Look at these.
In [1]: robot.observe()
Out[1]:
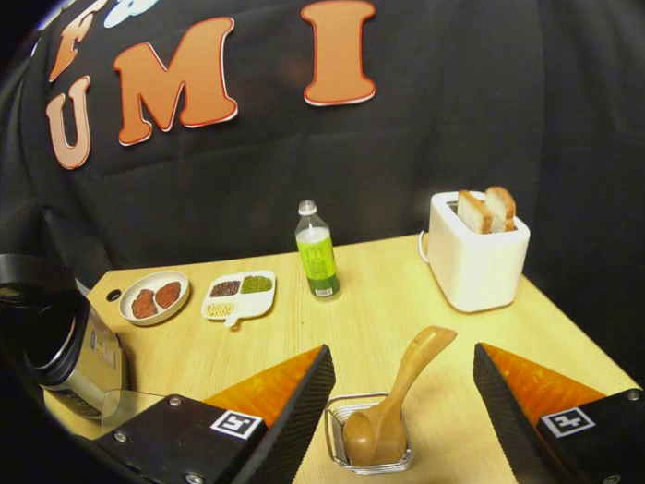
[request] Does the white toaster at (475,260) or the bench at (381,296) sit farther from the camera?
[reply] The bench.
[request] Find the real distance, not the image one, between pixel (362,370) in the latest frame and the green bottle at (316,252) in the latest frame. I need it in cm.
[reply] 23.1 centimetres.
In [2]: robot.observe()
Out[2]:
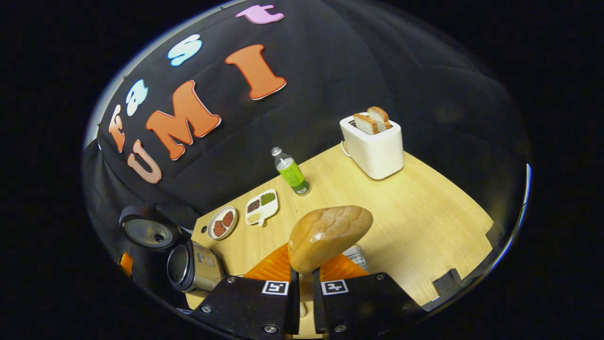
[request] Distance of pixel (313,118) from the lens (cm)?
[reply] 65.0 centimetres.
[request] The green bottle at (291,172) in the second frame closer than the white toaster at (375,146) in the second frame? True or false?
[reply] False.
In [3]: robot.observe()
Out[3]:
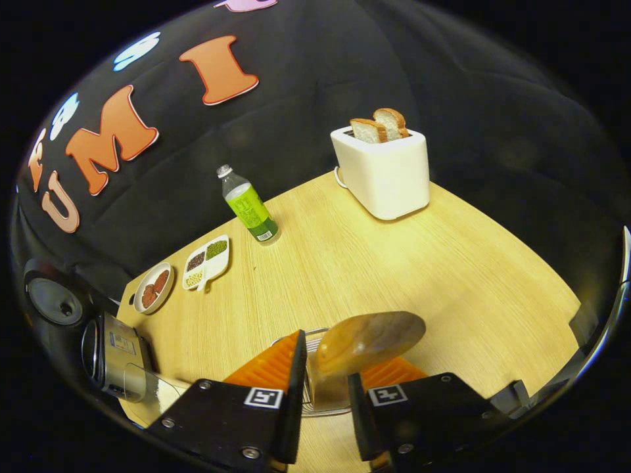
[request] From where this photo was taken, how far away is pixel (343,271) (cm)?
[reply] 32.6 centimetres.
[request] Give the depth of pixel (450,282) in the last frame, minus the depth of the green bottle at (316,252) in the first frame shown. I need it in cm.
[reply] -27.3 centimetres.
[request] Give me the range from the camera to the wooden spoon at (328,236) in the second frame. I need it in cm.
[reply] 7.1 centimetres.
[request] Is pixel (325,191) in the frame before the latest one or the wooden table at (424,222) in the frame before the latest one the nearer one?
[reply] The wooden table at (424,222) in the frame before the latest one.
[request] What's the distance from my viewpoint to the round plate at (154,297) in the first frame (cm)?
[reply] 63.1 centimetres.
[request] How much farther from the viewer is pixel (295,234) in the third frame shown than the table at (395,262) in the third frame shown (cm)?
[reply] 14.9 centimetres.
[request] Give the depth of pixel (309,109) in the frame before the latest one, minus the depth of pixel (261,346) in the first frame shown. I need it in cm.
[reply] 15.2 centimetres.
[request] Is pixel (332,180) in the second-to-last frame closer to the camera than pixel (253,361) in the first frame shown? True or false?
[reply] False.
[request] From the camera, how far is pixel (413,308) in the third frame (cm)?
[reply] 23.4 centimetres.
